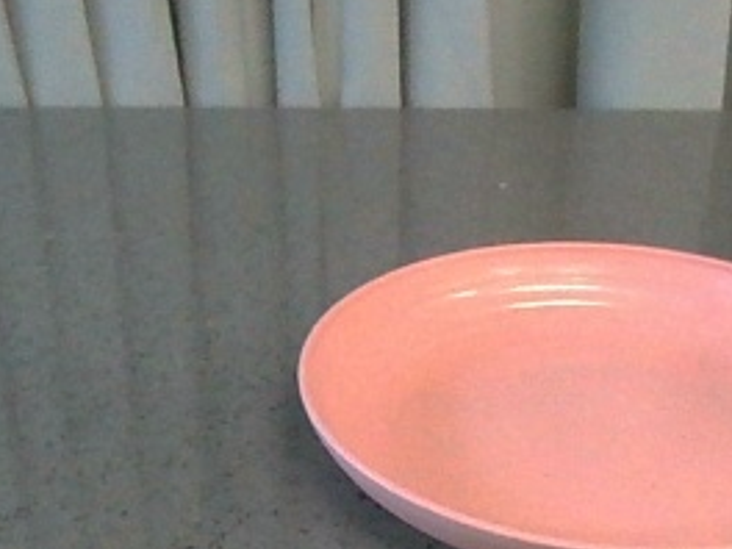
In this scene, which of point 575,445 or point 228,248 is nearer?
point 575,445

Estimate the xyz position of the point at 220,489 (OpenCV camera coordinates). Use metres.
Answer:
(-0.043, 0.064, 0.329)

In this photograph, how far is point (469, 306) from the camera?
406 mm

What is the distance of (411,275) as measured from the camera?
402mm

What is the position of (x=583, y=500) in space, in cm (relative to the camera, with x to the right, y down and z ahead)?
(6.3, 6.5, 31.1)

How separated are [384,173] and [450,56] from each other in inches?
5.56

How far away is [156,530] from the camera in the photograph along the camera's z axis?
310 millimetres

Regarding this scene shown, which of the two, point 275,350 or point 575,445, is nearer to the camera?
point 575,445

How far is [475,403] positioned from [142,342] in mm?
137

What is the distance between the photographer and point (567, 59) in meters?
0.752

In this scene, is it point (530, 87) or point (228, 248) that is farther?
point (530, 87)

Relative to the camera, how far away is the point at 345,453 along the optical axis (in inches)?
11.57

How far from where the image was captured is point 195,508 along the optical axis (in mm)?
320

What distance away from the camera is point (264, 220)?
548 mm

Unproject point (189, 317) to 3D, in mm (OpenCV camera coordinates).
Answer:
(-69, 18, 444)

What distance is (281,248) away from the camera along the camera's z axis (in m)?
0.511

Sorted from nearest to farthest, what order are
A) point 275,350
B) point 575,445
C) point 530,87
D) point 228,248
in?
1. point 575,445
2. point 275,350
3. point 228,248
4. point 530,87

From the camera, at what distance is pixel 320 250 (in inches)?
19.95

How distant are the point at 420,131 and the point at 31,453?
1.275ft

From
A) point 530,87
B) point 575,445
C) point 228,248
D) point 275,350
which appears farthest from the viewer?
point 530,87

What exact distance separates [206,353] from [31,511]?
10.6 centimetres

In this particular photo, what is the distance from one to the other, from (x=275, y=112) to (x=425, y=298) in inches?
14.00
